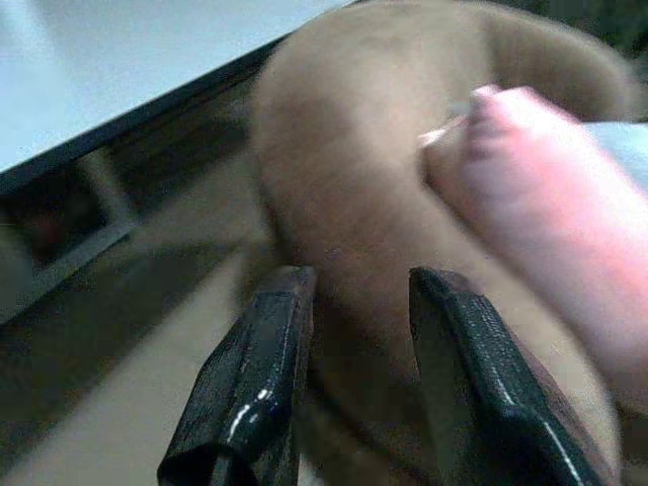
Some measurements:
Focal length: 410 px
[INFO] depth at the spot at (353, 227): 0.349 metres.
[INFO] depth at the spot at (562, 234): 0.337 metres.
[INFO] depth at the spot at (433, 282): 0.086 metres.
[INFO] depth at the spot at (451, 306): 0.075 metres.
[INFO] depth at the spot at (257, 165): 0.401 metres.
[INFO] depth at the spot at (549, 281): 0.346 metres.
